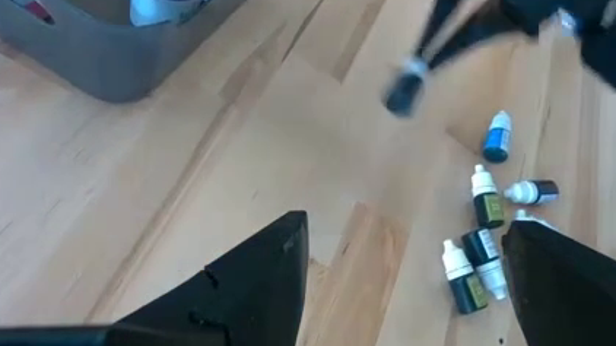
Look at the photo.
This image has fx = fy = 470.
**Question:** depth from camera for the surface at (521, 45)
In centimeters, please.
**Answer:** Approximately 44.3 cm.

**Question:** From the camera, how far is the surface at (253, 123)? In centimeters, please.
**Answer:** Approximately 30.8 cm.

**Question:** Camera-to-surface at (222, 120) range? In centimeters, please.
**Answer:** Approximately 30.1 cm.

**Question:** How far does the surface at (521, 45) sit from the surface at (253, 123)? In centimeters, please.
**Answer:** Approximately 29.7 cm.

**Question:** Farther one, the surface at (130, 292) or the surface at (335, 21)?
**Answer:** The surface at (335, 21).

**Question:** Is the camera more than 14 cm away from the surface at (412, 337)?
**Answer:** Yes.

